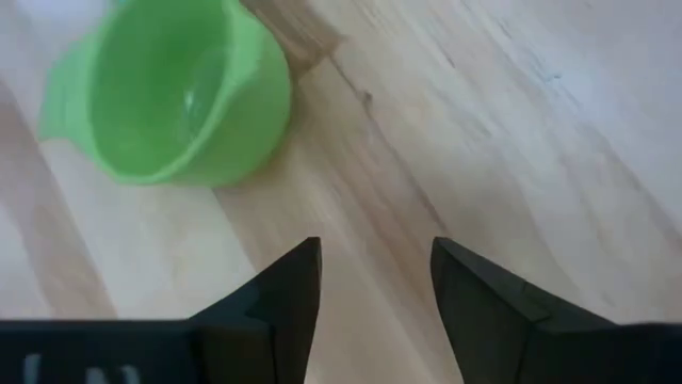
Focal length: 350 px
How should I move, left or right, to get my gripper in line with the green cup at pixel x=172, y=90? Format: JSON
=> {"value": "left"}
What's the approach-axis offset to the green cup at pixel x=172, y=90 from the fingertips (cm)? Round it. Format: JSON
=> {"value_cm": 6}
